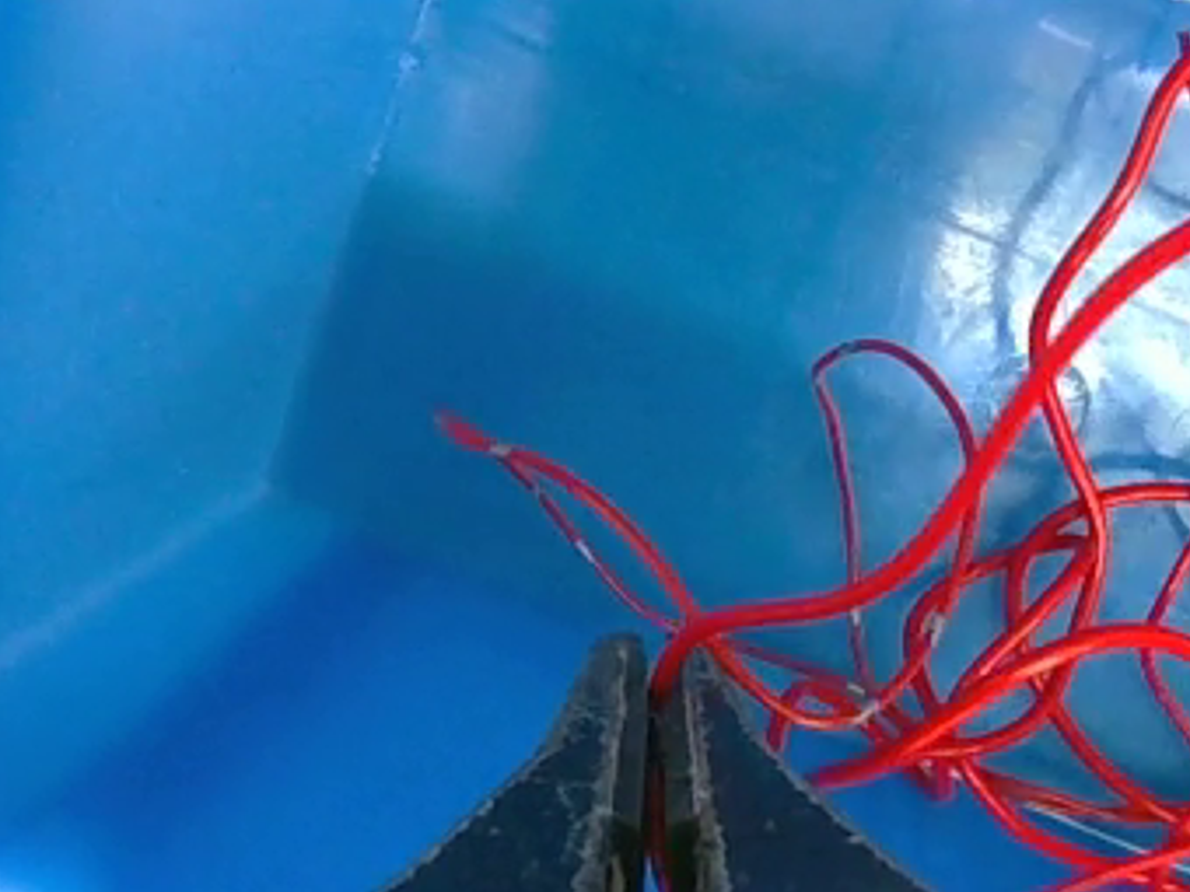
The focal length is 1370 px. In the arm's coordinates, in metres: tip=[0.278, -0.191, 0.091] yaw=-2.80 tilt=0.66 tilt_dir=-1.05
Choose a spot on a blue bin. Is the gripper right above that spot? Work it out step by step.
Blue bin: at (334, 54)
Going straight down, the gripper lands at: (715, 516)
Offset right in the picture ≈ -0.049 m
Offset up in the picture ≈ 0.069 m
Picture right, in the arm's axes = (cos(yaw), sin(yaw)) = (cos(-2.80), sin(-2.80)) = (-0.942, -0.335)
Picture up, in the arm's axes = (-sin(yaw), cos(yaw)) = (0.335, -0.942)
Move = offset right · picture right + offset up · picture up = -0.049 · (-0.942, -0.335) + 0.069 · (0.335, -0.942) = (0.069, -0.049) m
New position = tip + move = (0.278, -0.191) + (0.069, -0.049) = (0.347, -0.240) m
Distance to move = √(0.069² + (-0.049)²) = 0.085 m
Lined up (within 0.02 m)? 0.085 ≥ 0.02, so no
